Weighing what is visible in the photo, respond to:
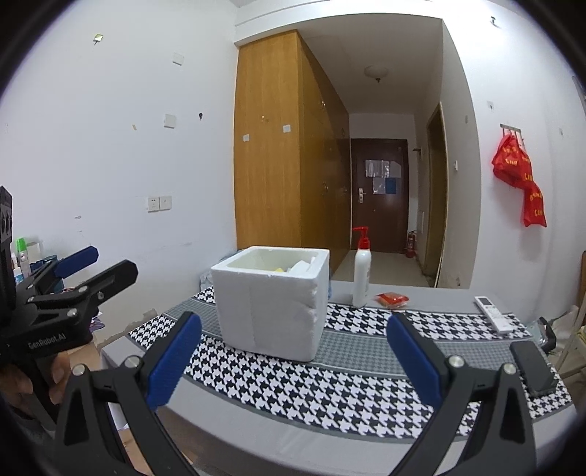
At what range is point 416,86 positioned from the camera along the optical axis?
2005mm

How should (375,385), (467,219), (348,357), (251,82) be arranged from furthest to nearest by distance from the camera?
1. (251,82)
2. (467,219)
3. (348,357)
4. (375,385)

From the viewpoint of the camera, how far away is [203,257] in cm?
154.0

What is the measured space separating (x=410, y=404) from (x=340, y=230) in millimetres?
3012

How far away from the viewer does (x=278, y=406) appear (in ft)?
0.850

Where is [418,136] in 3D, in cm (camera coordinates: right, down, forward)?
(204.9, -185.7, 292.8)

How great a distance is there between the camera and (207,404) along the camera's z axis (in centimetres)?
25.0

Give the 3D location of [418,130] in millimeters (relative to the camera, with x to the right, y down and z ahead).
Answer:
(2040, -1938, 2879)

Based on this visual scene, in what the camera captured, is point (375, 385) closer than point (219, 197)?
Yes

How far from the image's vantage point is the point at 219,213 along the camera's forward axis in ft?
5.471

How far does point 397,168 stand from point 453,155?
6.873ft

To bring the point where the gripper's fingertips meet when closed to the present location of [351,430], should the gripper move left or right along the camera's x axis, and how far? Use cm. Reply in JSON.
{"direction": "right", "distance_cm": 7.3}

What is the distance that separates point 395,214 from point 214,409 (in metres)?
3.964

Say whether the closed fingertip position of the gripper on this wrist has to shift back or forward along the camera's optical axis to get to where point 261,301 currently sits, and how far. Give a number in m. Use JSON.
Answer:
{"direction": "forward", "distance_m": 0.212}

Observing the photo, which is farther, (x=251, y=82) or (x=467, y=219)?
(x=251, y=82)

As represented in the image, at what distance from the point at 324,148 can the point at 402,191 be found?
81.42 inches

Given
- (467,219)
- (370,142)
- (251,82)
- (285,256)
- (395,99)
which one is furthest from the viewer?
(370,142)

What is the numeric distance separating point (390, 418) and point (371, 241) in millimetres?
3908

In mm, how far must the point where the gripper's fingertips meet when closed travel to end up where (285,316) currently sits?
220

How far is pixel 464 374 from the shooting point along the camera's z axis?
0.053 metres

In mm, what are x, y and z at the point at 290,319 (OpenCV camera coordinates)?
(-4, 108, 338)

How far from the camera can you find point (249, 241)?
186.0cm

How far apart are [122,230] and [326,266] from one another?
1.094m

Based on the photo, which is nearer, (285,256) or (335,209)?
(285,256)

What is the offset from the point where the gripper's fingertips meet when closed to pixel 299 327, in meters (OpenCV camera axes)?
(0.008, 0.085, 0.208)

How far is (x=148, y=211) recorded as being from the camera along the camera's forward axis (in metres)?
1.075

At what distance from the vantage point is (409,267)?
3.010 m
